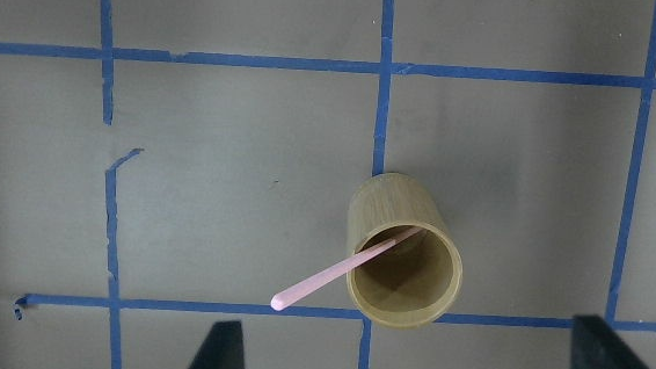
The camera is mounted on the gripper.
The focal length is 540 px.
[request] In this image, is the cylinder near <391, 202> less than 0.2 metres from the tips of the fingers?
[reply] No.
